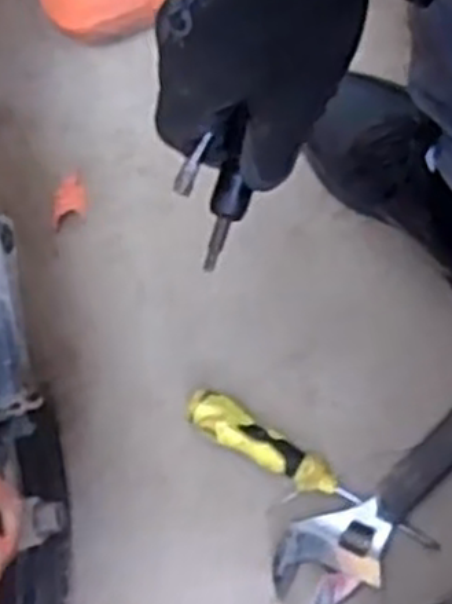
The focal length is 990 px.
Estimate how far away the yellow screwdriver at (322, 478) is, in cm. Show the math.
Edge pixels: (194, 392), (431, 551)
True size across the line of sight ≈ 21.1 cm
Apparent size = √((431 − 194)² + (551 − 392)²) = 285 px
Distance from the camera = focal length × true size ÷ apparent size = 990 × 21.1 ÷ 285 = 73.3 cm
